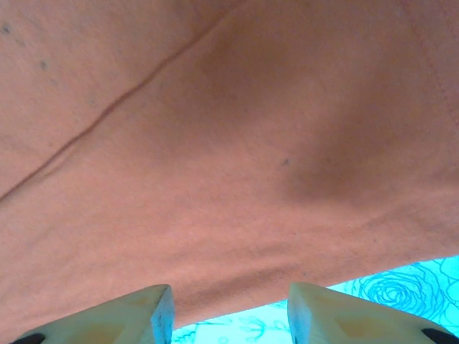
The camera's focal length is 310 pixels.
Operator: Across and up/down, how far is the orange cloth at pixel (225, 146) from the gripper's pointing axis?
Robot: Left by 0.001 meters, then up by 0.032 meters.
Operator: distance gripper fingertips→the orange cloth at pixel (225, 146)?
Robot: 0.056 meters.
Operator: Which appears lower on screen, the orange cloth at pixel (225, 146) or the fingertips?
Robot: The fingertips.
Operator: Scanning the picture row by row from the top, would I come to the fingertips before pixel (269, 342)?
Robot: Yes.
